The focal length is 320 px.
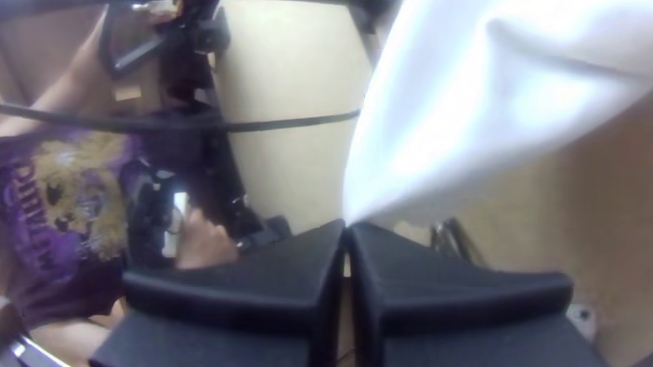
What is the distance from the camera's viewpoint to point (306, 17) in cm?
31.8

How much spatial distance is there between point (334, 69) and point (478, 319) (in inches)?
11.73

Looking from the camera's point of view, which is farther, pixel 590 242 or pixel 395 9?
pixel 395 9

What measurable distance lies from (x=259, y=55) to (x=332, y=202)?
23.2cm

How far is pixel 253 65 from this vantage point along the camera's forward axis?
0.45 metres

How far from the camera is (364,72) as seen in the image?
274mm

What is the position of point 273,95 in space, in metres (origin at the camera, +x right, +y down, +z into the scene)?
(-0.072, -0.117, 0.415)

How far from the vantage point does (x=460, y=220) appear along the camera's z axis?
23.5cm

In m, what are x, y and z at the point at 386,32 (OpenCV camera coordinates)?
(0.049, -0.123, 0.239)

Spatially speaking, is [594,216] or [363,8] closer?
[594,216]

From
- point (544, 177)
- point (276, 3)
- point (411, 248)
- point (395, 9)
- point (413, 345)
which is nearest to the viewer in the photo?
point (413, 345)

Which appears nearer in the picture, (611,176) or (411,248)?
(411,248)

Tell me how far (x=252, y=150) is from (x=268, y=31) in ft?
0.67

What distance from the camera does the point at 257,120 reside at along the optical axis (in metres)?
0.47

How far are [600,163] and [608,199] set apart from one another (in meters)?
0.02

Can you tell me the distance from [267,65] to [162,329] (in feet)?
1.37

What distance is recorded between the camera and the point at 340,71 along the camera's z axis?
0.30 meters

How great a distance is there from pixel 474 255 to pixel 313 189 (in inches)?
8.56

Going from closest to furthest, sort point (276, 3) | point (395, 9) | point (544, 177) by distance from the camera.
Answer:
1. point (544, 177)
2. point (395, 9)
3. point (276, 3)

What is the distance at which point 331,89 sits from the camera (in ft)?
1.04

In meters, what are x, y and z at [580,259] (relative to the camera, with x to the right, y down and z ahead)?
(0.168, 0.058, 0.161)

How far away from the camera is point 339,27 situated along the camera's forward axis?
282mm

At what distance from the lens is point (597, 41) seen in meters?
0.10
